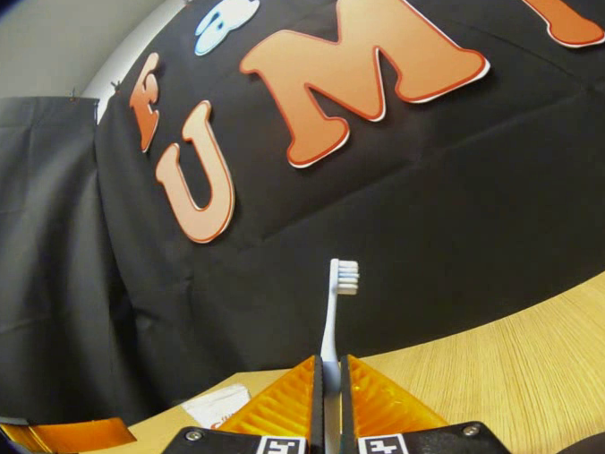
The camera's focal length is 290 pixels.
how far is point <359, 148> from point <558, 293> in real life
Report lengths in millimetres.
431 millimetres.

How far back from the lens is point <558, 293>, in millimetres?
310 millimetres.

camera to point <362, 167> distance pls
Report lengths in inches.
17.3 inches.

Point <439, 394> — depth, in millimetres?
268 millimetres.

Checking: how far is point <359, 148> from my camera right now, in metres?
0.435 metres.

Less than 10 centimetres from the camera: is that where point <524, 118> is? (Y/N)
N.

